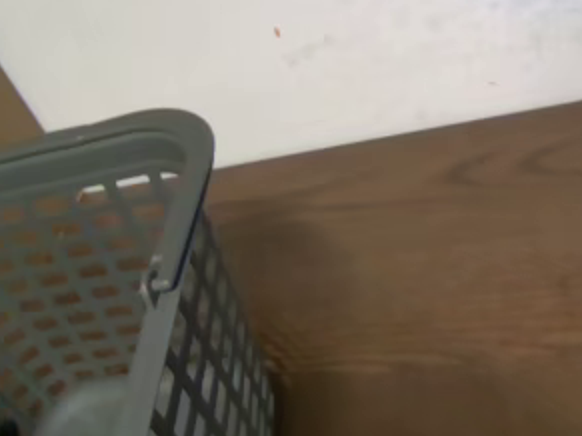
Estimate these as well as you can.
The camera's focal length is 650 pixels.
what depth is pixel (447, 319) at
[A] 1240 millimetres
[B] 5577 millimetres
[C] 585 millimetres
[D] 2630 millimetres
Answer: [C] 585 millimetres
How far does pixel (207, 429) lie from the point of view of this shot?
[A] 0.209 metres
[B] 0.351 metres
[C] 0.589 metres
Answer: [B] 0.351 metres
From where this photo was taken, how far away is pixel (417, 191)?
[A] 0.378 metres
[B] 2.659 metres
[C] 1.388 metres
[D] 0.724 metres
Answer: [D] 0.724 metres
